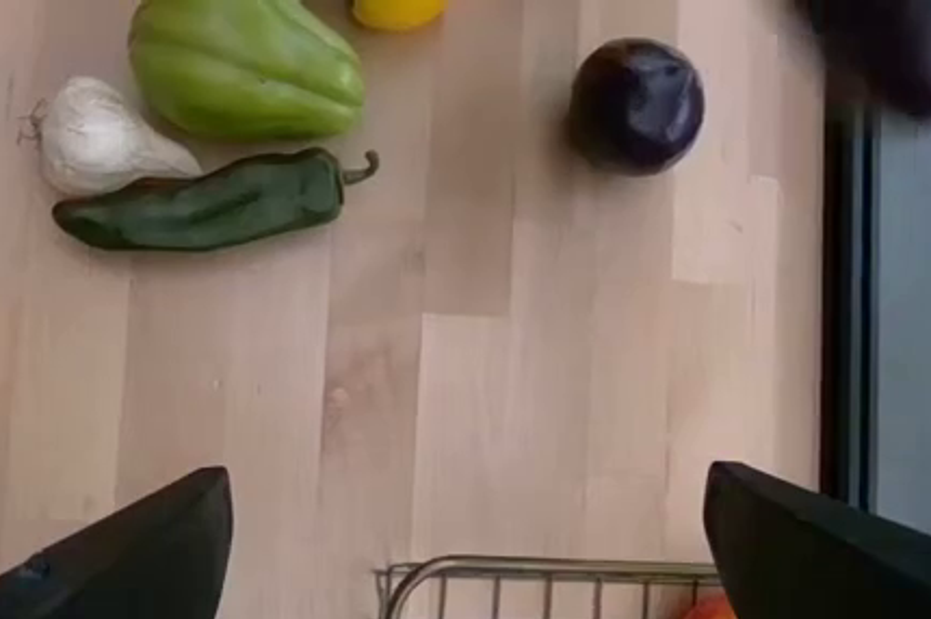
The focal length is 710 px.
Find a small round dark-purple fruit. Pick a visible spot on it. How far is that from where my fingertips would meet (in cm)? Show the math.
Where the fingertips would meet: pixel (466, 511), depth ≈ 10.9 cm
Small round dark-purple fruit: pixel (637, 102), depth ≈ 34.1 cm
Ahead = object depth - fingertip depth = 34.1 - 10.9 = 23.2 cm
Right of the fingertips ≈ 10.6 cm
Down from the fingertips ≈ -15.9 cm
Distance = sqrt(ahead^2 + right^2 + down^2) = sqrt(23.2^2 + 10.6^2 + (-15.9)^2) = 30.1 cm
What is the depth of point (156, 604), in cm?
8.2
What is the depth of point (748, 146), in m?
0.408
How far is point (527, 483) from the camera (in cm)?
36.8
